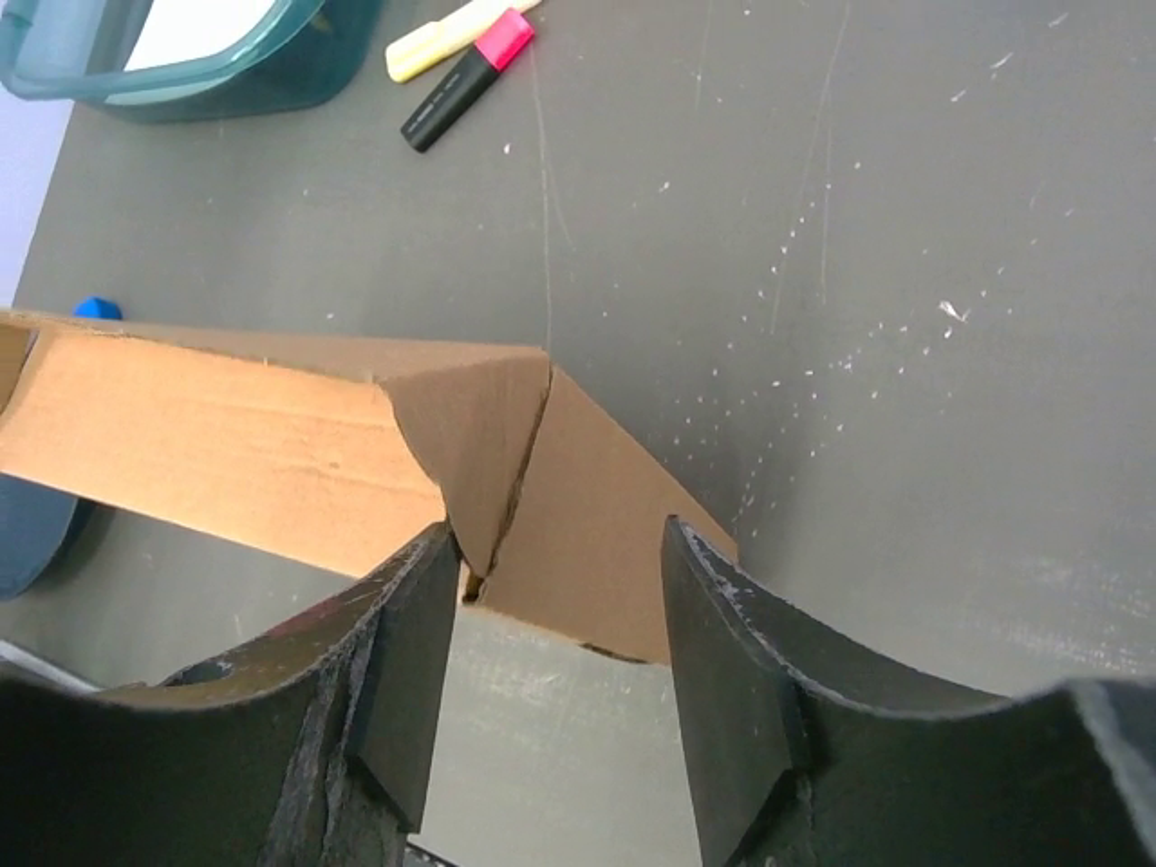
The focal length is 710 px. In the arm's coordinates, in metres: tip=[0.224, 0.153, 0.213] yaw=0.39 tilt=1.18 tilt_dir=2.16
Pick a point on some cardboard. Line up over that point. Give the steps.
Cardboard: at (311, 450)
Going straight down, the gripper lands at: (752, 588)
Offset right in the image ≈ -0.091 m
Offset up in the image ≈ 0.032 m
Image right, in the arm's axes = (cos(yaw), sin(yaw)) = (cos(0.39), sin(0.39)) = (0.925, 0.380)
Image up, in the arm's axes = (-sin(yaw), cos(yaw)) = (-0.380, 0.925)
Move = offset right · image right + offset up · image up = -0.091 · (0.925, 0.380) + 0.032 · (-0.380, 0.925) = (-0.096, -0.005) m
New position = tip + move = (0.224, 0.153) + (-0.096, -0.005) = (0.128, 0.148) m
Length of the move = √((-0.096)² + (-0.005)²) = 0.096 m
Already lined up (within 0.02 m)? 0.096 ≥ 0.02, so no
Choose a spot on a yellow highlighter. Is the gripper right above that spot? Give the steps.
Yellow highlighter: at (436, 40)
Going straight down, the gripper lands at: (752, 588)
Offset right in the image ≈ -0.178 m
Offset up in the image ≈ 0.355 m
Image right, in the arm's axes = (cos(yaw), sin(yaw)) = (cos(0.39), sin(0.39)) = (0.925, 0.380)
Image up, in the arm's axes = (-sin(yaw), cos(yaw)) = (-0.380, 0.925)
Move = offset right · image right + offset up · image up = -0.178 · (0.925, 0.380) + 0.355 · (-0.380, 0.925) = (-0.300, 0.261) m
New position = tip + move = (0.224, 0.153) + (-0.300, 0.261) = (-0.076, 0.414) m
Length of the move = √((-0.300)² + 0.261²) = 0.398 m
Lined up (within 0.02 m)? 0.398 ≥ 0.02, so no
